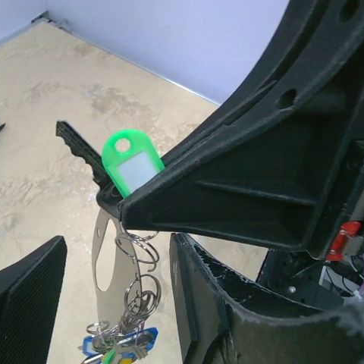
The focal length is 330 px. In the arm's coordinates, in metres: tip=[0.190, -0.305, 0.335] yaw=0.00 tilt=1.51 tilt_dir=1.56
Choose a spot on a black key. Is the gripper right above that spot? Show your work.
Black key: at (78, 148)
Spot straight below the gripper: (122, 237)
Offset right in the image ≈ -0.021 m
Offset up in the image ≈ 0.022 m
Image right, in the arm's axes = (cos(yaw), sin(yaw)) = (cos(0.00), sin(0.00)) = (1.000, 0.000)
Image up, in the arm's axes = (-sin(yaw), cos(yaw)) = (0.000, 1.000)
Move = offset right × image right + offset up × image up = -0.021 × (1.000, 0.000) + 0.022 × (0.000, 1.000) = (-0.021, 0.022) m
New position = tip + move = (0.190, -0.305) + (-0.021, 0.022) = (0.169, -0.283) m
Length of the move = √((-0.021)² + 0.022²) = 0.030 m
Lined up (within 0.02 m)? 0.030 ≥ 0.02, so no
